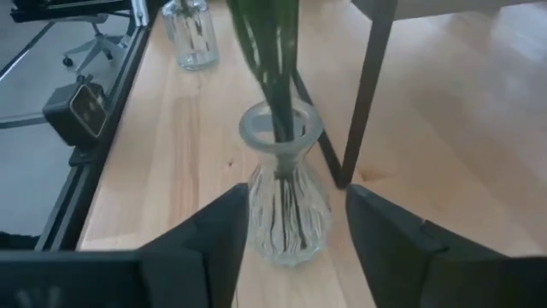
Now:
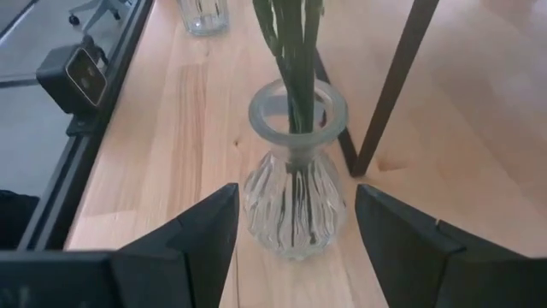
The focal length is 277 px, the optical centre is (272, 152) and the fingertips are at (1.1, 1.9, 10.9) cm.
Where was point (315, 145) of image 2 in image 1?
[298, 150]
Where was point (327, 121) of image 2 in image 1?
[306, 131]
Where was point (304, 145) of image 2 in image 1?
[288, 150]
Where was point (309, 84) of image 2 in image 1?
[287, 101]
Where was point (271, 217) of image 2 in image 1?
[263, 224]
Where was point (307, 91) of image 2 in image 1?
[286, 107]
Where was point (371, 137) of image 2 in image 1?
[350, 148]
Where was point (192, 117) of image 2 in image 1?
[188, 144]
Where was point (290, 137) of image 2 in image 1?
[275, 146]
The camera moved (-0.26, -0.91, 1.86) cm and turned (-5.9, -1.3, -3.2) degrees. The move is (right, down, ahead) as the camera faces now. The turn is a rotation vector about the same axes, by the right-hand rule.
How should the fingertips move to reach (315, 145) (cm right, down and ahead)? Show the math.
In image 1: (298, 150)
Lens distortion: small
With the camera's turn undone = (298, 150) rotated by (5.9, 1.3, 3.2) degrees = (305, 123)
Shift in y = 123 - 145 = -22 px
Pixels from centre = 123 - 152 = -29 px
Depth = (focal length * move down - pixels from centre * move ahead) / shift = (277 * (-0.91) - (-29) * 1.86) / (-22) = (-252.07 - (-53.94)) / (-22) = -198.13 / (-22) = 9.0 cm
Right of the camera = (x - centre x) * depth / focal length = (315 - 272) * 9.0 / 277 = 1.4 cm
Down from the camera = (y - centre y) * depth / focal length = (145 - 152) * 9.0 / 277 = -0.2 cm
From the fingertips = (right, down, depth) - fingertips = (1.4, -0.2, 9.0) - (1.1, 1.9, 10.9) = (0.3, -2.1, -1.9) cm
Between the fingers? no
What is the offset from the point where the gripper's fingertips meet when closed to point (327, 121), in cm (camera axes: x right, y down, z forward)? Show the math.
In image 1: (306, 131)
Lens distortion: small
With the camera's turn undone = (306, 131) rotated by (5.9, 1.3, 3.2) degrees = (315, 104)
Shift in y = 104 - 121 = -17 px
Pixels from centre = 104 - 152 = -48 px
Depth = (focal length * move down - pixels from centre * move ahead) / shift = (277 * (-0.91) - (-48) * 1.86) / (-17) = (-252.07 - (-89.28)) / (-17) = -162.79 / (-17) = 9.6 cm
Right of the camera = (x - centre x) * depth / focal length = (327 - 272) * 9.6 / 277 = 1.9 cm
Down from the camera = (y - centre y) * depth / focal length = (121 - 152) * 9.6 / 277 = -1.1 cm
From the fingertips = (right, down, depth) - fingertips = (1.9, -1.1, 9.6) - (1.1, 1.9, 10.9) = (0.8, -3.0, -1.3) cm
Between the fingers? no
